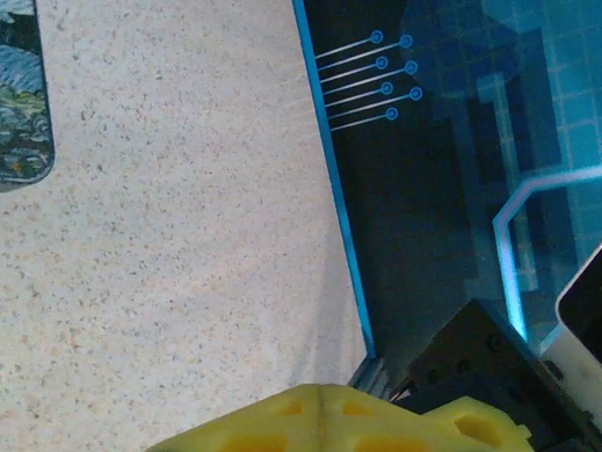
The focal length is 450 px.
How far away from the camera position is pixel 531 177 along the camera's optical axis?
0.593 metres

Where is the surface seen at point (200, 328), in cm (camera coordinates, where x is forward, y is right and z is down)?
(33.8, -7.5, 7.7)

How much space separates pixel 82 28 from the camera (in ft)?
0.948

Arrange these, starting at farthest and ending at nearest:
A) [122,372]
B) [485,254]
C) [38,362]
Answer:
[485,254]
[122,372]
[38,362]

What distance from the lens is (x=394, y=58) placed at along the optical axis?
0.645 metres

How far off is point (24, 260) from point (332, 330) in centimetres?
39.0

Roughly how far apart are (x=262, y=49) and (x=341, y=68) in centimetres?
19.7

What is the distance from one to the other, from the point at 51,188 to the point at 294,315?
0.284 meters

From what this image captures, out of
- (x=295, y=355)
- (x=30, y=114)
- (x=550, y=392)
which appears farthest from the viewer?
(x=295, y=355)

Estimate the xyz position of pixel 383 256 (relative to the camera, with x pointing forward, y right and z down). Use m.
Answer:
(0.688, 0.127, 0.047)

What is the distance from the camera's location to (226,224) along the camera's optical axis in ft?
1.287

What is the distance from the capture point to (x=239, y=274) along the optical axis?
0.397 metres

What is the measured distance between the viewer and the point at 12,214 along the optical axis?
0.747 ft

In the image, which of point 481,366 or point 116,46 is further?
point 116,46

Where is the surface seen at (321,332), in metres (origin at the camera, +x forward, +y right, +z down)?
(0.528, 0.025, 0.125)

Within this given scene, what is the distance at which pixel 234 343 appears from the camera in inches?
14.68

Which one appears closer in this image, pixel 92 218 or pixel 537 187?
pixel 92 218

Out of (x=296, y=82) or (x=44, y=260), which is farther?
(x=296, y=82)

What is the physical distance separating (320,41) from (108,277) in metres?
0.537

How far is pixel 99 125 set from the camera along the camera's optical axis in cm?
28.7

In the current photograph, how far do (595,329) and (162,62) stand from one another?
1.104 ft

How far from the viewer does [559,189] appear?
581mm

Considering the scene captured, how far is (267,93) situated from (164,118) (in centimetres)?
18.9
